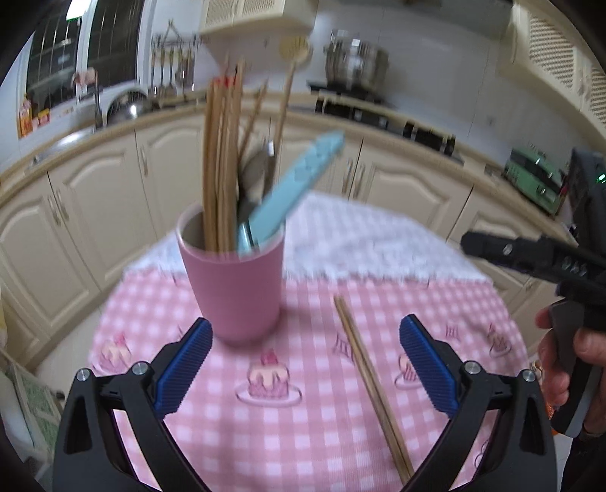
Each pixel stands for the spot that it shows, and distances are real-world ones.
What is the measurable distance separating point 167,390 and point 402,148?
0.796 m

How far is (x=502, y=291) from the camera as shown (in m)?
0.679

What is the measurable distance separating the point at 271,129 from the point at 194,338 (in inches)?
38.13

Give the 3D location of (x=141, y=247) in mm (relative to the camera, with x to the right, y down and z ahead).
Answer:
(-850, -31, 999)

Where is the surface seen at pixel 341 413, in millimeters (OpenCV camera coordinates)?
(31, 136, 164)

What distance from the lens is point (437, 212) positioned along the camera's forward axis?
702 millimetres

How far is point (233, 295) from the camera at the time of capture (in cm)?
15.5

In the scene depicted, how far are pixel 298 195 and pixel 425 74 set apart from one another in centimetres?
128.1

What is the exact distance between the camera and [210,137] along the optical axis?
0.538ft

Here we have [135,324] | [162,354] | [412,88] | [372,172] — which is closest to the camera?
[162,354]

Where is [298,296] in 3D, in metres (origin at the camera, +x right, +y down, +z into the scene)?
(-0.008, 0.048, 0.255)

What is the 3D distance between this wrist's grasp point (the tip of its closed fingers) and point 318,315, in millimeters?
114

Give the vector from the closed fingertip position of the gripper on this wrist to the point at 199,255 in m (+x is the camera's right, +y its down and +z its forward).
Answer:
(-0.064, -0.033, 0.003)

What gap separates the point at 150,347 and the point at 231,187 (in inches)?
6.74

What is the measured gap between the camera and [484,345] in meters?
0.219

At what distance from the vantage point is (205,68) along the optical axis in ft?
3.968

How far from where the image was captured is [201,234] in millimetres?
178

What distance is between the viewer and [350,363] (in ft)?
0.660

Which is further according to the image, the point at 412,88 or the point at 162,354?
the point at 412,88

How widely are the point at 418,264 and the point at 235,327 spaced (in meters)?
0.266

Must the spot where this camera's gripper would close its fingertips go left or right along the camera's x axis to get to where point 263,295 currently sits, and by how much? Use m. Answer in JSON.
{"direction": "left", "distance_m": 0.031}

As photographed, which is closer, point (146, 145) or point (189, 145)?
point (146, 145)

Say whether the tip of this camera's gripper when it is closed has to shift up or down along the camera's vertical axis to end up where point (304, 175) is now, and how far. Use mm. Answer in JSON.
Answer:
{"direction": "up", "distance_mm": 87}

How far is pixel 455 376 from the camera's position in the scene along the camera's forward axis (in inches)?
2.44

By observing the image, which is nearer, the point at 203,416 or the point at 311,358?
the point at 203,416

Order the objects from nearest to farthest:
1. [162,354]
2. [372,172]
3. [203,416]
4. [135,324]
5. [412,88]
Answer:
[162,354], [203,416], [135,324], [372,172], [412,88]

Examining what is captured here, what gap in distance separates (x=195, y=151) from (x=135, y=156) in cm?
34.8
